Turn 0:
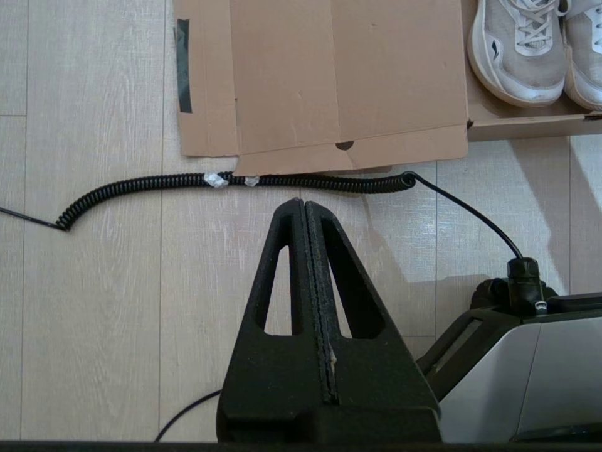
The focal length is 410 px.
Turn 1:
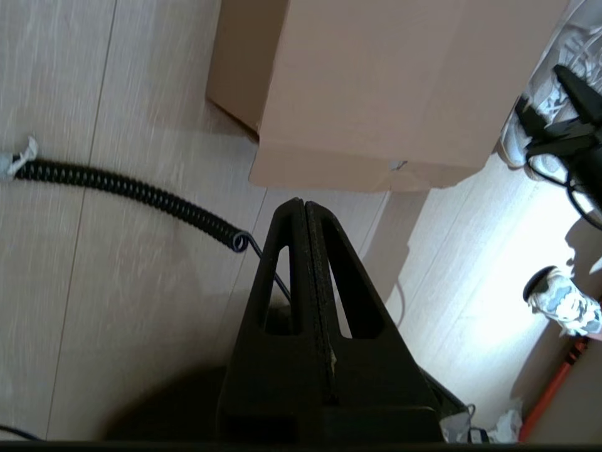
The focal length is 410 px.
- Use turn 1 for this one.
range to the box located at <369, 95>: 365mm.
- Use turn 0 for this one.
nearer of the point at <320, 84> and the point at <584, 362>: The point at <584, 362>.
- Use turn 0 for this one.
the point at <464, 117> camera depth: 510mm.
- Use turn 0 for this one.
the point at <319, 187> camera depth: 599mm.
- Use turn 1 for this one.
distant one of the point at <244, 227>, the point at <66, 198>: The point at <244, 227>.
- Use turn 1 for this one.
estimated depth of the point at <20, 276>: 395mm.
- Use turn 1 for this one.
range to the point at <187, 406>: 568mm.
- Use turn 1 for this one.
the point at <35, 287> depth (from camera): 407mm.
